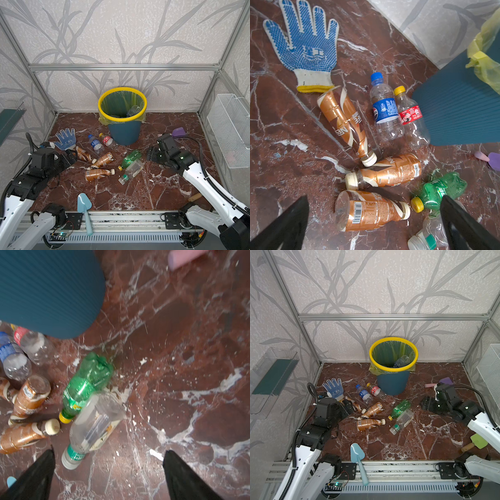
1. Can you confirm the green bottle at [85, 384] lies to the right of the end effector? (yes/no)
No.
2. How far must the end effector move forward until its tips are level with the green bottle at [85, 384]?
Approx. 15.5 cm.
